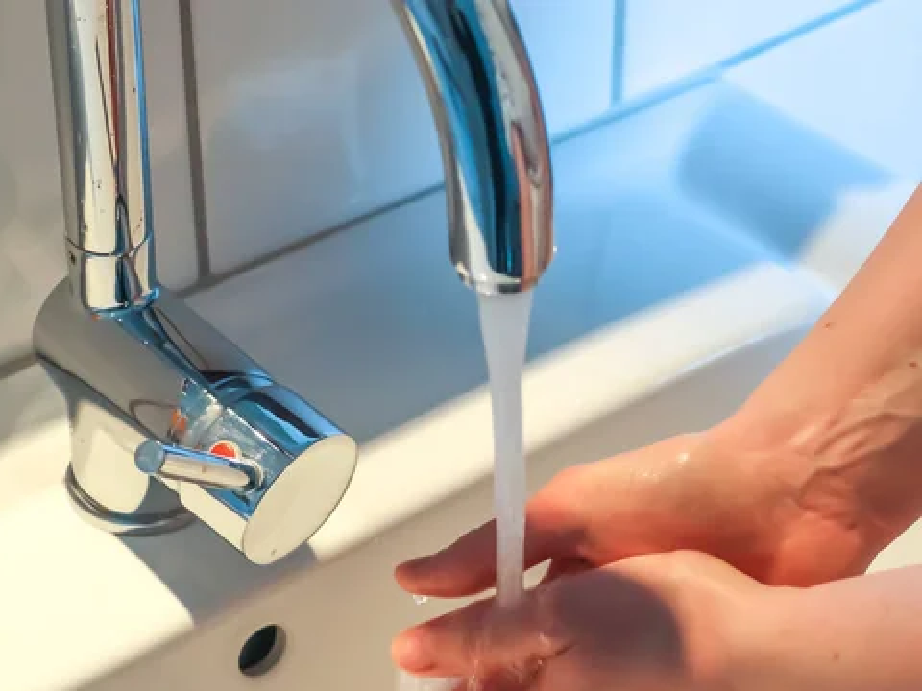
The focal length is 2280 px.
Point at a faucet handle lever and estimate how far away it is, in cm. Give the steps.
Pixel: (196, 467)
Opposite edges: (135, 453), (260, 480)
Size in the image = √((260 - 135)² + (480 - 453)²) = 128 px
Physical size ≈ 4.6 cm
Depth = focal length · physical size / size in the image = 2280 · 4.6 / 128 = 81.9 cm
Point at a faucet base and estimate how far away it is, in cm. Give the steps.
Pixel: (123, 519)
Opposite edges: (70, 500), (183, 528)
Size in the image = √((183 - 70)² + (528 - 500)²) = 116 px
Physical size ≈ 4.6 cm
Depth = focal length · physical size / size in the image = 2280 · 4.6 / 116 = 90.4 cm
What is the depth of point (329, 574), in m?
0.92
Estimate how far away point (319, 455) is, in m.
0.83
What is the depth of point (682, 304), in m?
1.01
